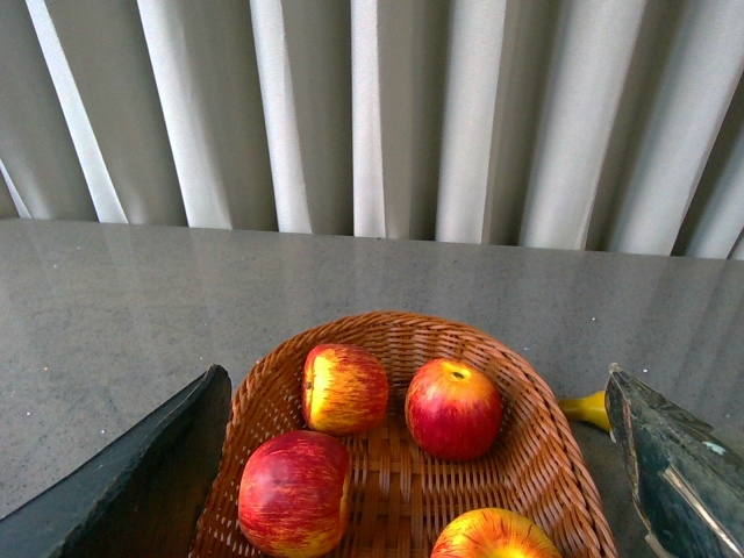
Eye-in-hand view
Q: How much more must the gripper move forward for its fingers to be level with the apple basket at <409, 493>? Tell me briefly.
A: Around 13.1 centimeters forward.
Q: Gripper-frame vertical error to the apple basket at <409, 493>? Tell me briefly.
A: You need 22.0 centimeters down.
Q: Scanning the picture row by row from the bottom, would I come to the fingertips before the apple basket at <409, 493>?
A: No.
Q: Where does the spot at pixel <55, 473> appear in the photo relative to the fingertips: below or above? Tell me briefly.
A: In the photo, the spot at pixel <55, 473> is below the fingertips.
